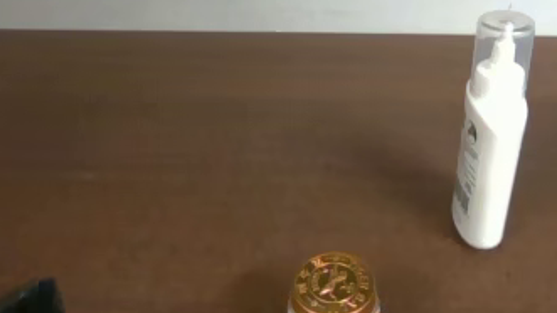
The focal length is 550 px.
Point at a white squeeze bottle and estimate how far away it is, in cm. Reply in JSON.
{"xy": [497, 111], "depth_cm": 29.5}
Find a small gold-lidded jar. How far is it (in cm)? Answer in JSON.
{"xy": [332, 312], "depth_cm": 24.7}
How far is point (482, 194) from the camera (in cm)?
31.9
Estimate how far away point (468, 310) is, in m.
0.30
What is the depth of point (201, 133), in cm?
45.9
